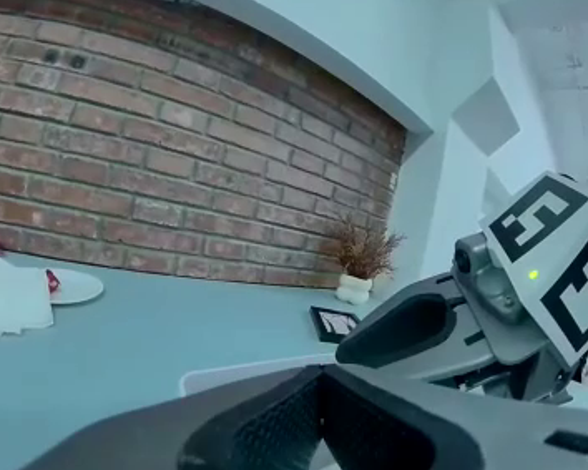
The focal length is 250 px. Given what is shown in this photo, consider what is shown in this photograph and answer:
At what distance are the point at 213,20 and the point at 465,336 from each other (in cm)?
81.5

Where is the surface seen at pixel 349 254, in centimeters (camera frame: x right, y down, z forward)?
(15.6, 5.6, 69.0)

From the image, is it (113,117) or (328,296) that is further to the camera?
(328,296)

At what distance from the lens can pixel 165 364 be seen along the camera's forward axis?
0.857 feet

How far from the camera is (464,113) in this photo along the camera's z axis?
774mm

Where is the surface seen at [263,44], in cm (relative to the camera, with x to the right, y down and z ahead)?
(-9.5, -53.8, 61.4)

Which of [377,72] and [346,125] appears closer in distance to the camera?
[377,72]

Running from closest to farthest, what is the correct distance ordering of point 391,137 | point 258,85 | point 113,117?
1. point 113,117
2. point 258,85
3. point 391,137

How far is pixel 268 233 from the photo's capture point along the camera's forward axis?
0.711 meters

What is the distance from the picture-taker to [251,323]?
1.454 feet

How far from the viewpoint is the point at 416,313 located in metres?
0.176

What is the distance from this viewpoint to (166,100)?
1.745 feet

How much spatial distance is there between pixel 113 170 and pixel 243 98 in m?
0.363

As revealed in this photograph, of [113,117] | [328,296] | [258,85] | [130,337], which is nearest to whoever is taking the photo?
[130,337]

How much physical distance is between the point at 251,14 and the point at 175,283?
0.665 metres

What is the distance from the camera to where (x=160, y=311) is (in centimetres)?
39.0

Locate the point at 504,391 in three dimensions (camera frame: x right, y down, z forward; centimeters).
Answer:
(13.8, 10.4, 11.6)

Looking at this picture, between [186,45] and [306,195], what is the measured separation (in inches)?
20.52

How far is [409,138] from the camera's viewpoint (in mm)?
925

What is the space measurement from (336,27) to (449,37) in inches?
24.61

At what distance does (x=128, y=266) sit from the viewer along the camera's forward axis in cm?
54.0

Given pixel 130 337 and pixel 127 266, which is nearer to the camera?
pixel 130 337

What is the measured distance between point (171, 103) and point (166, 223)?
0.286m
